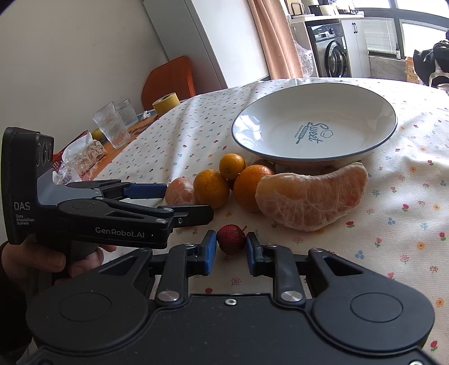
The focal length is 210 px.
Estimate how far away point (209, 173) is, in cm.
20.1
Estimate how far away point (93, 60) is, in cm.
93.0
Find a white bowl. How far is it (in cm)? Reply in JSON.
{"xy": [318, 124], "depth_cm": 25.4}
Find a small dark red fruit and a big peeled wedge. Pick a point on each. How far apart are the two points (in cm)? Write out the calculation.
Small dark red fruit: pixel (231, 238), depth ~ 13.0 cm
Big peeled wedge: pixel (304, 203), depth ~ 14.9 cm
Offset across the image ~ 5.8 cm
Depth offset = 14.9 - 13.0 = 1.9 cm
Total distance = sqrt(offset across the image**2 + depth offset**2) = sqrt(5.8**2 + 1.9**2) = 6.1 cm
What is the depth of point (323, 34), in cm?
123.2
